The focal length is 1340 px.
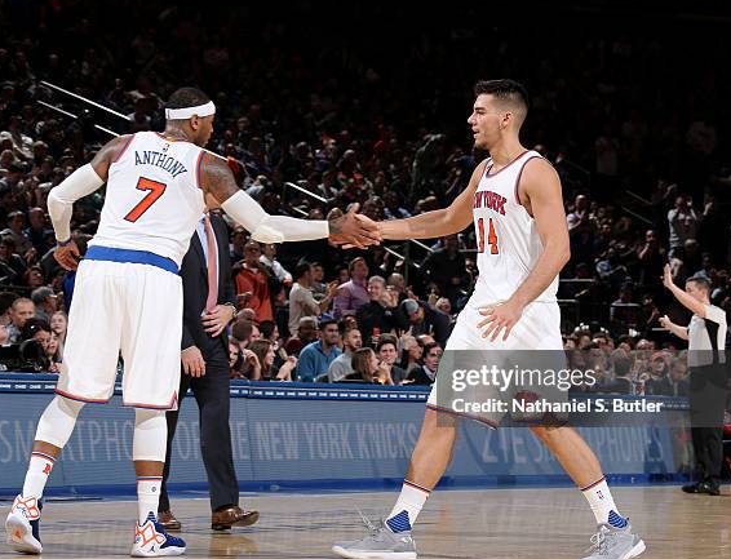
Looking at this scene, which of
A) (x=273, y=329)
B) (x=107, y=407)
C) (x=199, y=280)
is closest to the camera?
(x=199, y=280)

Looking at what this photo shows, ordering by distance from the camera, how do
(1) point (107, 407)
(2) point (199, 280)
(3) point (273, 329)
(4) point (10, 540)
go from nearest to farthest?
1. (4) point (10, 540)
2. (2) point (199, 280)
3. (1) point (107, 407)
4. (3) point (273, 329)

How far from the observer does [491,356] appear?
7.02 meters

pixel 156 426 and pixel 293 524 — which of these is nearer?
pixel 156 426

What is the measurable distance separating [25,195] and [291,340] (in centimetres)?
361

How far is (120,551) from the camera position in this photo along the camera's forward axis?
23.0ft

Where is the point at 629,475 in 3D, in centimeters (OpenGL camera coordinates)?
(309, -230, -1572)

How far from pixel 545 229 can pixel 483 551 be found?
191cm

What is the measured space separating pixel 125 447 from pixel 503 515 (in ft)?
11.3

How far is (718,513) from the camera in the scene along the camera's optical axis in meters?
11.1

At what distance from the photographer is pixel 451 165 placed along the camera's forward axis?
2329cm

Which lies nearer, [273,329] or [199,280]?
[199,280]

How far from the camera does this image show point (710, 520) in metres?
10.2

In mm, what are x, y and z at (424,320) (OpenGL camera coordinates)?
(710, -499, -16216)

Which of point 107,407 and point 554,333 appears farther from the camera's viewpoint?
point 107,407

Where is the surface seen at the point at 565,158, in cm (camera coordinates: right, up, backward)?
(392, 239, -2641)

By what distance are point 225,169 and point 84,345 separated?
3.75 feet

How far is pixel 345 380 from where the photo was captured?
13.8m

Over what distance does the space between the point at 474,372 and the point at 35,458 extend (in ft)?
7.53

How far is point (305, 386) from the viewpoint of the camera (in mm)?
12947

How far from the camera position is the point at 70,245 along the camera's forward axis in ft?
24.0

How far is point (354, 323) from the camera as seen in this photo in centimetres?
1421

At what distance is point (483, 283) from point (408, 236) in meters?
0.64
